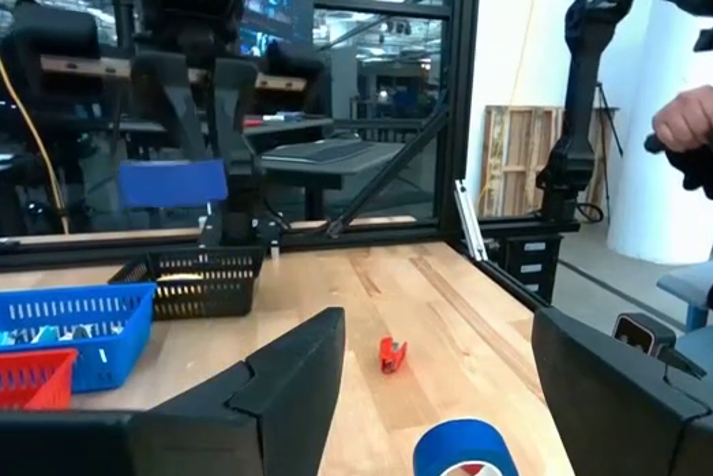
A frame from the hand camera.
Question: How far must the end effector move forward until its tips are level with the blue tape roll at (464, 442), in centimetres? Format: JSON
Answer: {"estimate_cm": 11.2}

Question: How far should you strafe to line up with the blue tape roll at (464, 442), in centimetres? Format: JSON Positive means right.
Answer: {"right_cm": 3.0}

